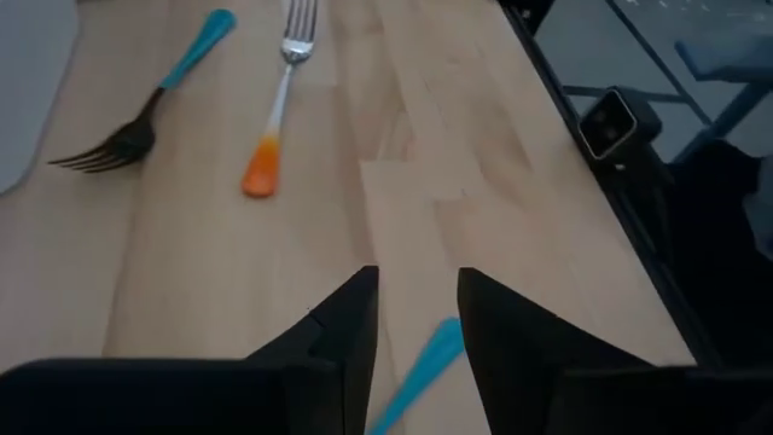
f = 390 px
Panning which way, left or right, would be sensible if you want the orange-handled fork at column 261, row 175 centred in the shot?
left
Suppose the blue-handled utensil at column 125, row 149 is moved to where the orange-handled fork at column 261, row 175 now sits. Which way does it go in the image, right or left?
right
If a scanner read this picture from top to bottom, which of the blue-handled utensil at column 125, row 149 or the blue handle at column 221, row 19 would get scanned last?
the blue-handled utensil
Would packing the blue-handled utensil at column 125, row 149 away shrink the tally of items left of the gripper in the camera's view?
yes
